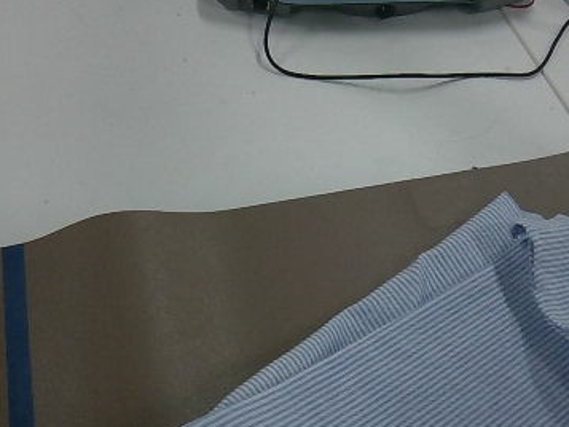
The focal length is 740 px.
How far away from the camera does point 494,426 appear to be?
302mm

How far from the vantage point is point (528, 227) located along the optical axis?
1.177 ft

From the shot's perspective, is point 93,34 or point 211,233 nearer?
point 211,233

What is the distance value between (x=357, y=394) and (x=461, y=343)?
0.056 meters

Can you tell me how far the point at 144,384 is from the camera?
31.2 centimetres

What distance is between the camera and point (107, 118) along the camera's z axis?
0.567 metres

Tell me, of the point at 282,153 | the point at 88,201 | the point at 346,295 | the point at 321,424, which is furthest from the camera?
the point at 282,153

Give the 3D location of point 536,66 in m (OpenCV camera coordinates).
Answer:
(0.212, -0.124, 0.627)

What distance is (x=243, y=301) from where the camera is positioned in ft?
1.116

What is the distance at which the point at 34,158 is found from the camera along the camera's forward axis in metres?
0.537

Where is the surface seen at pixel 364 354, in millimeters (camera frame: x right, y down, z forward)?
(35, 61, 317)

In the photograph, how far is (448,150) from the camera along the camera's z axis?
0.558 metres

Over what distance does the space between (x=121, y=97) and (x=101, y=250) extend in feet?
0.834

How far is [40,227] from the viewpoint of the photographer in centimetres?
49.7

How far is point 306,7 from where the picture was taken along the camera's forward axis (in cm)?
66.2

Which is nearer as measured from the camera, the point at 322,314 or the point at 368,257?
the point at 322,314

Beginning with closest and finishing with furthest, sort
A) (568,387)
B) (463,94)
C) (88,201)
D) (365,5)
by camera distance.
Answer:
(568,387) < (88,201) < (463,94) < (365,5)

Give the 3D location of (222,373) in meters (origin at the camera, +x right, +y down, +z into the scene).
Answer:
(-0.027, 0.069, 0.316)

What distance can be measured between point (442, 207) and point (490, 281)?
52 mm

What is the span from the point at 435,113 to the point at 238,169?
16.5cm

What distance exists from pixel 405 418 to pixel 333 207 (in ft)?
0.395

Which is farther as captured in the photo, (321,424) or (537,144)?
(537,144)

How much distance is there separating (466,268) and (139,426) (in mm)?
167
